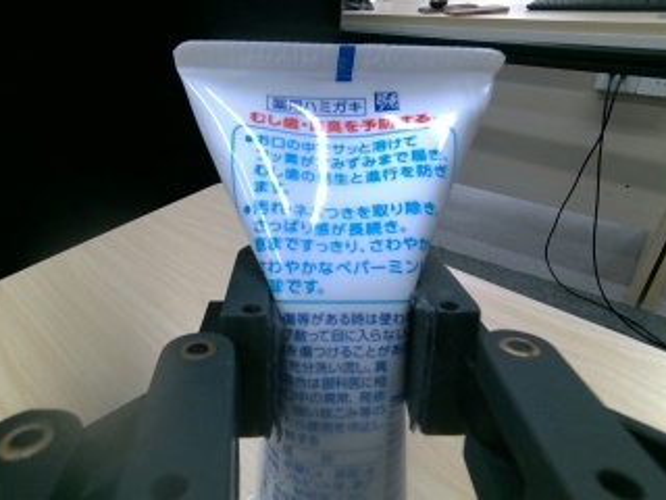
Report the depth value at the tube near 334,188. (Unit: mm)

81 mm

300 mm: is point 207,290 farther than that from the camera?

yes

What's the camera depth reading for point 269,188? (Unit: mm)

81 mm

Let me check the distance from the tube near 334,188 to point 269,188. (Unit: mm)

12 mm

